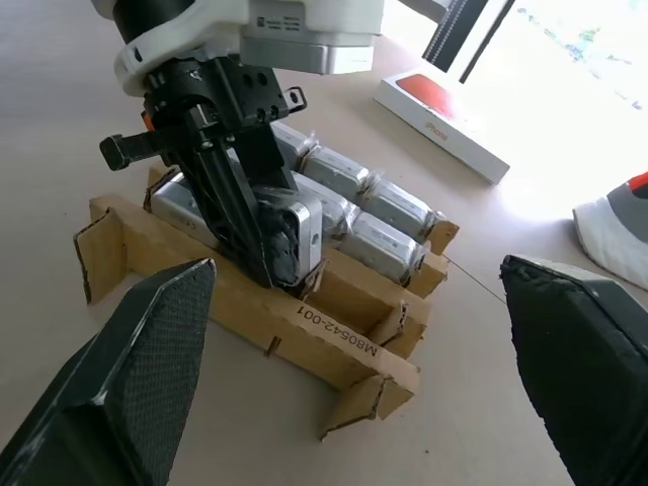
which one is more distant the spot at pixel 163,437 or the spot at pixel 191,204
The spot at pixel 191,204
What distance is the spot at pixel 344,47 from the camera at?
136 mm
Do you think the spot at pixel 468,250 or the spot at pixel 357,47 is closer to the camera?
The spot at pixel 357,47
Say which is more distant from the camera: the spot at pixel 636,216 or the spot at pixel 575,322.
The spot at pixel 636,216
